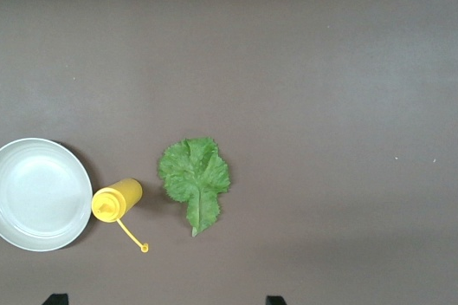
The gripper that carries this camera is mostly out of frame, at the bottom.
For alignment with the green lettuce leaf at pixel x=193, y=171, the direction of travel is right.
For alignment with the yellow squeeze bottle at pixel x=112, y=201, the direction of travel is left.
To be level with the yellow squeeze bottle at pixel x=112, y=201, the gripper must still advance 11 in.
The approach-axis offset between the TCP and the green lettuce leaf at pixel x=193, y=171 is 16 in.
